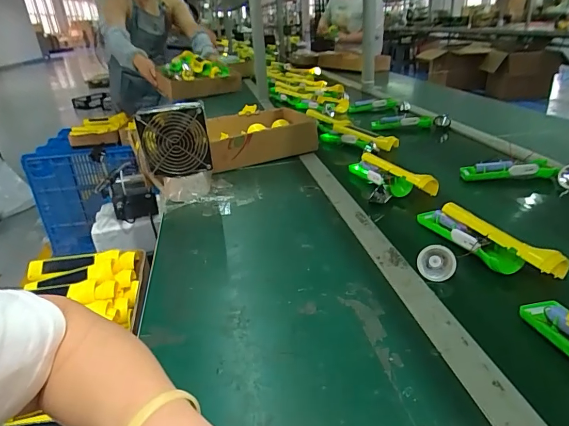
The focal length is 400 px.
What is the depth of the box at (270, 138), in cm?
99.9
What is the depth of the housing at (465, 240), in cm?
55.7
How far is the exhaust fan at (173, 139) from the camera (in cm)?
74.0
